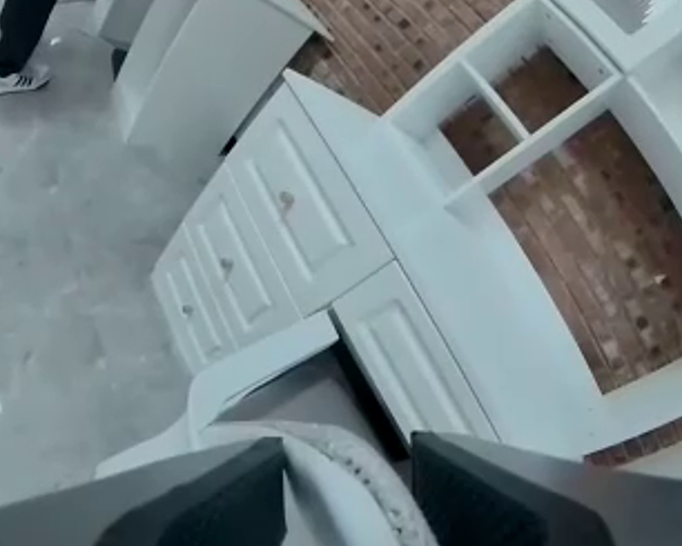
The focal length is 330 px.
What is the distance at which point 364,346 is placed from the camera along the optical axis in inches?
20.83

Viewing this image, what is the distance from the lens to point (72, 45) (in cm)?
111.6

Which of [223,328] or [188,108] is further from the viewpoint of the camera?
[188,108]

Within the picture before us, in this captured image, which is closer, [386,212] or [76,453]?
[386,212]

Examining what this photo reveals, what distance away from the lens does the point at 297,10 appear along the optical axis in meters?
1.03

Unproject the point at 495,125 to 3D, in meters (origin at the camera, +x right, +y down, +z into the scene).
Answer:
(0.462, -0.440, 0.907)

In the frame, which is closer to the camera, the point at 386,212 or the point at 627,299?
the point at 386,212

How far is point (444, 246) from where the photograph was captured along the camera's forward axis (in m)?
0.62

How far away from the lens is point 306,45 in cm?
125.1

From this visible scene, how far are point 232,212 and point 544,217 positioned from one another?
855 millimetres

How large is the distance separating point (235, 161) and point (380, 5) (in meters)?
0.94

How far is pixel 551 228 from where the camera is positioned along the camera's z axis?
893 mm

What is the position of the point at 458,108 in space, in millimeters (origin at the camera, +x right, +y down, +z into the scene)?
(363, -512, 953)

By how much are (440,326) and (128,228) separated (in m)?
0.98

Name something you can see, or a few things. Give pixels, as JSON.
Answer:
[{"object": "office chair", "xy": [268, 368]}]

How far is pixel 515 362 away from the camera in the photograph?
583 millimetres

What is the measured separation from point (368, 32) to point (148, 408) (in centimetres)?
141.9

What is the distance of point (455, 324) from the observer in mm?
477
